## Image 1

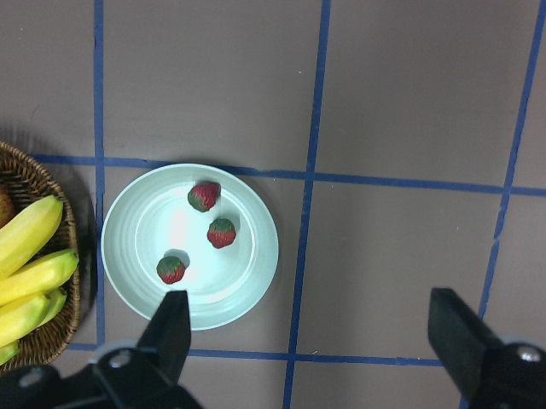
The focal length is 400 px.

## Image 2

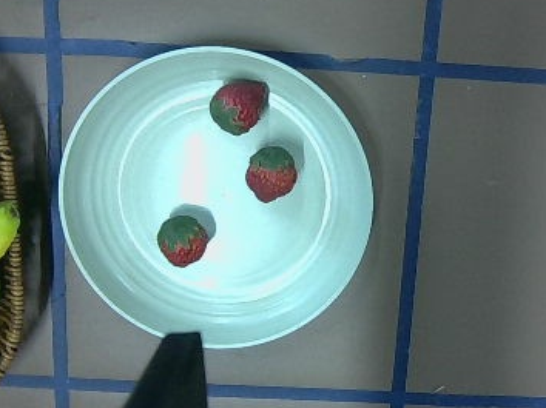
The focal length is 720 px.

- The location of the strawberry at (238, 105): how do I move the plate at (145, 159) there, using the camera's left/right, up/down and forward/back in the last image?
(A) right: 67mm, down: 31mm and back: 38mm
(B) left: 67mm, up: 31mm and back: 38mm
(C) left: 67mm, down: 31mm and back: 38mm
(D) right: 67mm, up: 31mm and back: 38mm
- (D)
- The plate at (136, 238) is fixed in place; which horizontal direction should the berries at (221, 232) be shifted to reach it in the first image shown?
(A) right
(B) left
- (B)
